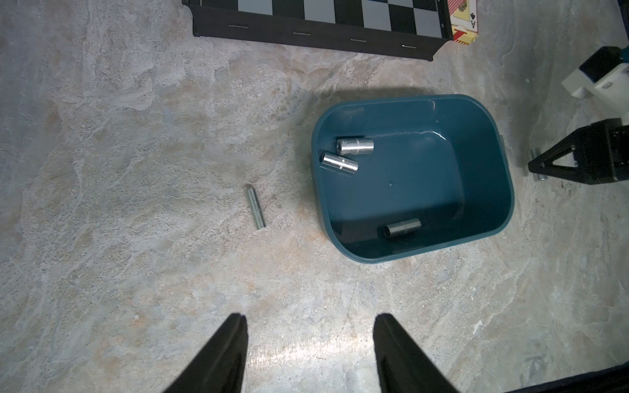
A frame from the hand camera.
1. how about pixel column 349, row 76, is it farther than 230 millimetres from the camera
Yes.
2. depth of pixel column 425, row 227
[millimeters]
306 millimetres.
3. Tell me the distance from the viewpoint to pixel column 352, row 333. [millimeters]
270 millimetres.
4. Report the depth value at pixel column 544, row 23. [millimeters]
426 millimetres.
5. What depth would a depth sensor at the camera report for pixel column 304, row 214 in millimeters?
279 millimetres.
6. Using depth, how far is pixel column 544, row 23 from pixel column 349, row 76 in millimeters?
438 millimetres.
